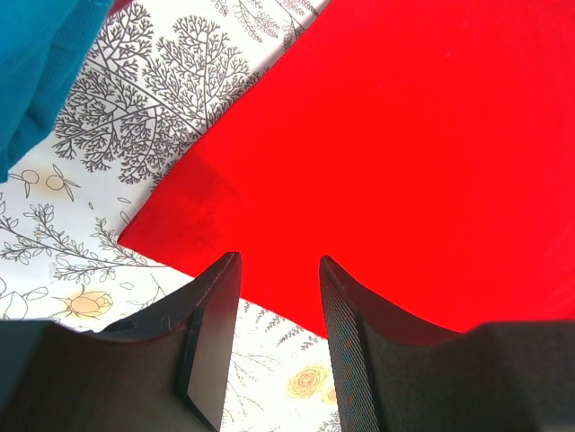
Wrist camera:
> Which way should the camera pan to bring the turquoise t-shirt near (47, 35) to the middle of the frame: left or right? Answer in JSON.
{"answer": "left"}
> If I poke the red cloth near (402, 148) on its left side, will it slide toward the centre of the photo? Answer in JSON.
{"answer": "no"}
